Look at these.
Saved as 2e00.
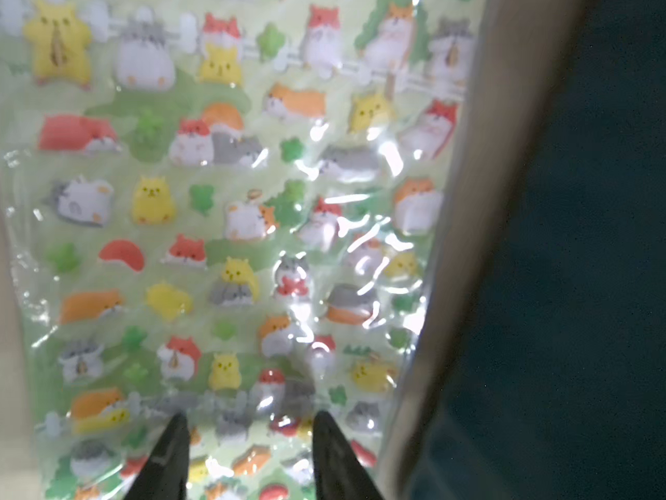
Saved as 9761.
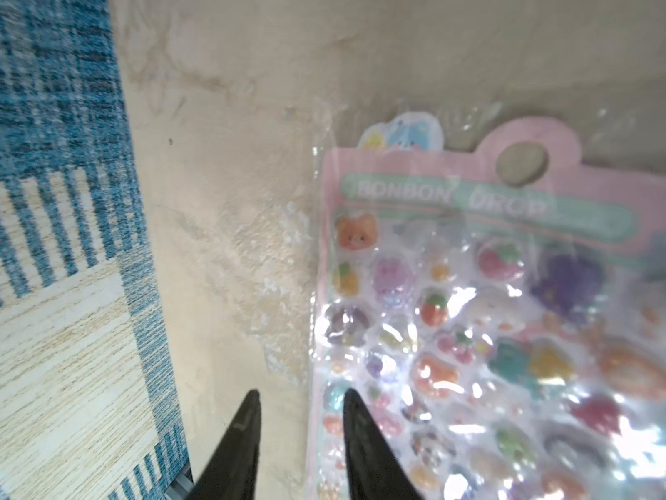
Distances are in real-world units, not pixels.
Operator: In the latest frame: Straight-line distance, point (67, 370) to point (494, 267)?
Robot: approx. 28.4 cm
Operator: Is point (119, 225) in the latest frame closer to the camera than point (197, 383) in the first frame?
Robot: no
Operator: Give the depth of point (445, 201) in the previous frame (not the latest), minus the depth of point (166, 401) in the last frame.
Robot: -21.8 cm
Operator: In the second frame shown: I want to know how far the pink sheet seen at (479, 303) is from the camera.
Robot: approx. 8.8 cm
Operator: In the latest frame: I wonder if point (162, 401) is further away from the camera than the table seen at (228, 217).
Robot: yes
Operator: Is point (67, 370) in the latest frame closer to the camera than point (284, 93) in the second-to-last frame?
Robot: no
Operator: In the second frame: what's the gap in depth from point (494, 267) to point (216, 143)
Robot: approx. 2.5 cm
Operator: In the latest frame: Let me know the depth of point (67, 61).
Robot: approx. 13.9 cm
